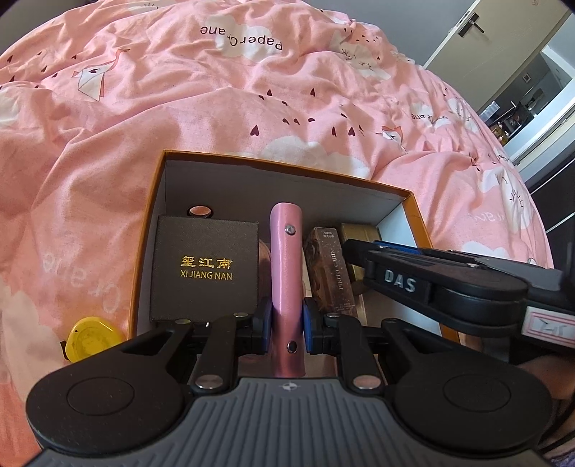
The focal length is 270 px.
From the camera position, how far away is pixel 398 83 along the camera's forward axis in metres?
0.63

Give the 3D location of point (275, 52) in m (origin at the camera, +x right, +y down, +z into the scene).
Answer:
(-0.024, -0.357, 0.422)

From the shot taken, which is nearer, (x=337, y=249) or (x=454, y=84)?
(x=337, y=249)

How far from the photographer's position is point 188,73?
1.031 ft

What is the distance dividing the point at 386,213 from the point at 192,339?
0.22m

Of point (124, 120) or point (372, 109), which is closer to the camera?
point (124, 120)

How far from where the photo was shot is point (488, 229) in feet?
0.89

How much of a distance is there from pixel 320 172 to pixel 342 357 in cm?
15.0

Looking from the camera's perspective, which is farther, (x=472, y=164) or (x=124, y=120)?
(x=472, y=164)

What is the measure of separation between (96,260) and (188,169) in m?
0.12

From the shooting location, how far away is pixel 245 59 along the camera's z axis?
40.3cm

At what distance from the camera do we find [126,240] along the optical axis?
21.0cm

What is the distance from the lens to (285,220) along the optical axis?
15.1 cm

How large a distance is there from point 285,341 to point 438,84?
1124mm

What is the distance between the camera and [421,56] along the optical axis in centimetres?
148.1

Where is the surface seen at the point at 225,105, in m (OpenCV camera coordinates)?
(-0.072, -0.156, 0.278)

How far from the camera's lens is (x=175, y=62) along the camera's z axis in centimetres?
31.5

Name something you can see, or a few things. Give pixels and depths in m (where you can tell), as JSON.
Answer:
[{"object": "open doorway", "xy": [532, 89]}, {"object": "pink binder", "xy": [286, 266], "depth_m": 0.142}, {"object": "orange cardboard box", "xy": [146, 230], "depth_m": 0.134}]
